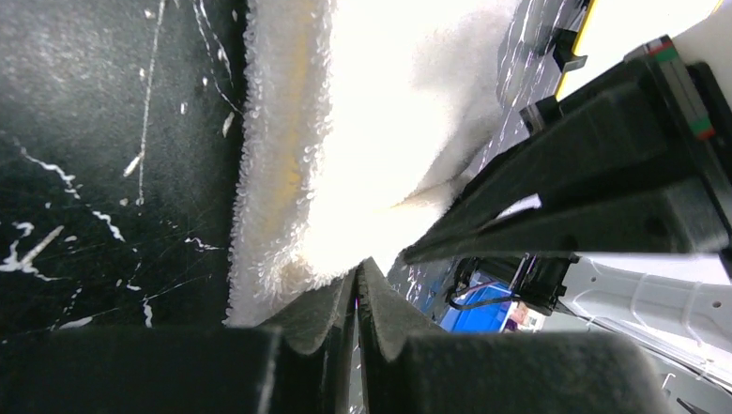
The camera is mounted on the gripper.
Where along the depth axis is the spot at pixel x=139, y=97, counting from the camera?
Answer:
2.6 inches.
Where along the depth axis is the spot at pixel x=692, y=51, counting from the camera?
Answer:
4.9 inches.
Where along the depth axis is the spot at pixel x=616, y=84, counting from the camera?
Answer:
5.2 inches.
